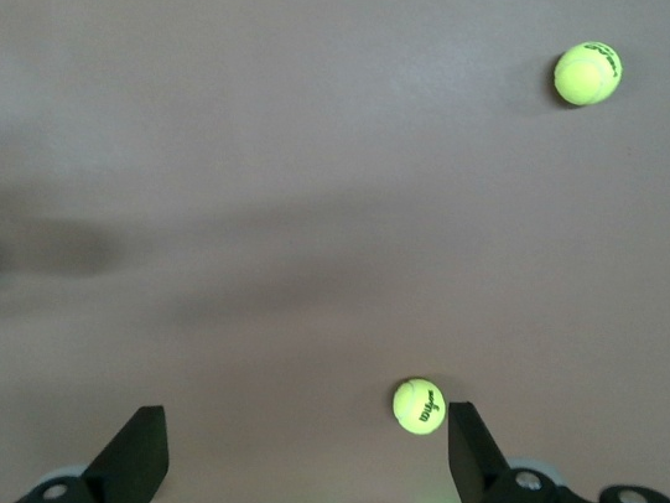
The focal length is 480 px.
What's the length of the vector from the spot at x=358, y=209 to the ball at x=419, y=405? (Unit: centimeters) 26.1 centimeters
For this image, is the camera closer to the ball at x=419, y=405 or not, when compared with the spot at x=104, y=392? yes
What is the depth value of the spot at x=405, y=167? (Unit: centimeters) 59.3 centimeters
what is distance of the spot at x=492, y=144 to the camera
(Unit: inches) 22.7 inches
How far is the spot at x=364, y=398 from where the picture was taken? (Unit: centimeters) 68.1 centimeters
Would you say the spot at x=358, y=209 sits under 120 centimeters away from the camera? yes
